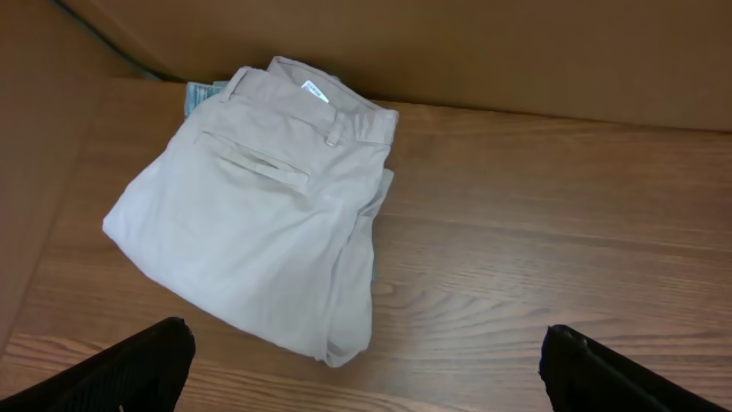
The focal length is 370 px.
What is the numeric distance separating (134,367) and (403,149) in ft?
1.50

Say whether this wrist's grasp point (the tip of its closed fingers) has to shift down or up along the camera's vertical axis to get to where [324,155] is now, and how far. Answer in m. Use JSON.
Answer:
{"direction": "up", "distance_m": 0.093}

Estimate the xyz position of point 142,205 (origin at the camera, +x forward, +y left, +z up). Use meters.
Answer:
(0.410, 0.250, 0.002)

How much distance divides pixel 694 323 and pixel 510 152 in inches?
11.29

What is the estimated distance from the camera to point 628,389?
0.07 meters

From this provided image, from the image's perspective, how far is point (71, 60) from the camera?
1.651ft

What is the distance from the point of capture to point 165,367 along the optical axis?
84 millimetres

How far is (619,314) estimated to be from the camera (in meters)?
0.43

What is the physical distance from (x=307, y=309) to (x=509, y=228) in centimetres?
26.6

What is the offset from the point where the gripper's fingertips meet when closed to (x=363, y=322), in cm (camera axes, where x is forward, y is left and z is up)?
(31.0, 0.4, -9.2)

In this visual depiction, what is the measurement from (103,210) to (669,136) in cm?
77.1

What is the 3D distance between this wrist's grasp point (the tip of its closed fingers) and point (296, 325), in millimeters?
328

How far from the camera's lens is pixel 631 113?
0.47 m

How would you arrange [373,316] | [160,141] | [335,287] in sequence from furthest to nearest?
[160,141] → [373,316] → [335,287]

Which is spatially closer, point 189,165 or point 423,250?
point 189,165

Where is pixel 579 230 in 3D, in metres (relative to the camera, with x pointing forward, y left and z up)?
(0.461, -0.265, -0.029)

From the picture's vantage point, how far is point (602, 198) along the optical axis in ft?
1.55

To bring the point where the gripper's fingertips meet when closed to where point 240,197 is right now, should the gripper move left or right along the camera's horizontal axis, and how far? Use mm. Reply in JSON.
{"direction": "left", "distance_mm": 135}

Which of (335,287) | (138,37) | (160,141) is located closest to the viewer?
(335,287)

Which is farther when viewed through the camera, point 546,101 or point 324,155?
point 546,101

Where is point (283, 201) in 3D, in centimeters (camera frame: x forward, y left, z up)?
(39.8, 9.0, 0.5)

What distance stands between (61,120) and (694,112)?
0.81m

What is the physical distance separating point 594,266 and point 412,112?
304 mm

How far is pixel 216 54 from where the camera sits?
0.49m

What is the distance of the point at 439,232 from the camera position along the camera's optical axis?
470 millimetres

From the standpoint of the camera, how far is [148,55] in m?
0.53

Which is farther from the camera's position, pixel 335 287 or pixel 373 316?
pixel 373 316
